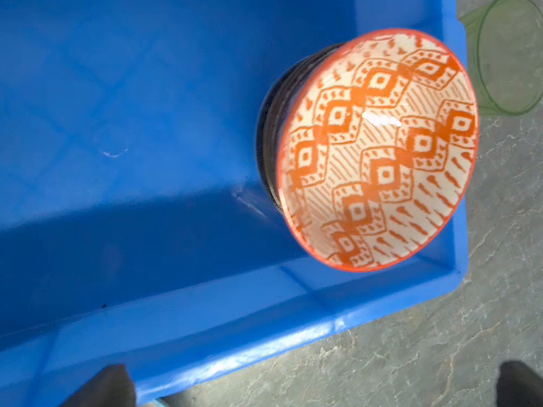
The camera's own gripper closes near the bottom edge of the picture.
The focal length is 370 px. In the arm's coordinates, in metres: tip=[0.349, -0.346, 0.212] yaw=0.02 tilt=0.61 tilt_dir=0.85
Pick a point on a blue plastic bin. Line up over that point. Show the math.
Blue plastic bin: at (43, 22)
Spot straight below the gripper: (188, 245)
Error right in the image ≈ -0.083 m
Error up in the image ≈ 0.135 m
Image right, in the arm's axes = (cos(yaw), sin(yaw)) = (cos(0.02), sin(0.02)) = (1.000, 0.020)
Image up, in the arm's axes = (-sin(yaw), cos(yaw)) = (-0.020, 1.000)
Move = error right * image right + error up * image up = -0.083 * (1.000, 0.020) + 0.135 * (-0.020, 1.000) = (-0.086, 0.133) m
New position = tip + move = (0.349, -0.346) + (-0.086, 0.133) = (0.263, -0.213) m
Distance to move = sqrt((-0.086)^2 + 0.133^2) = 0.158 m
Already lined up (within 0.02 m)? 0.158 >= 0.02, so no
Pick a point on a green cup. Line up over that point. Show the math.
Green cup: at (508, 38)
Spot straight below the gripper: (188, 245)
Error right in the image ≈ 0.212 m
Error up in the image ≈ 0.141 m
Image right, in the arm's axes = (cos(yaw), sin(yaw)) = (cos(0.02), sin(0.02)) = (1.000, 0.020)
Image up, in the arm's axes = (-sin(yaw), cos(yaw)) = (-0.020, 1.000)
Move = error right * image right + error up * image up = 0.212 * (1.000, 0.020) + 0.141 * (-0.020, 1.000) = (0.209, 0.145) m
New position = tip + move = (0.349, -0.346) + (0.209, 0.145) = (0.558, -0.201) m
Distance to move = sqrt(0.209^2 + 0.145^2) = 0.254 m
Already lined up (within 0.02 m)? 0.254 >= 0.02, so no
